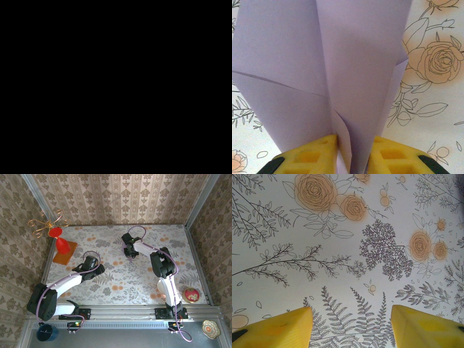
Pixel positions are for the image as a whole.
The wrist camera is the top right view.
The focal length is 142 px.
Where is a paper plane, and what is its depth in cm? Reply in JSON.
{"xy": [351, 65], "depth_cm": 7.7}
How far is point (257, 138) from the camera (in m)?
0.094
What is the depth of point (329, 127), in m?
0.089
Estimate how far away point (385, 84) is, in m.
0.083
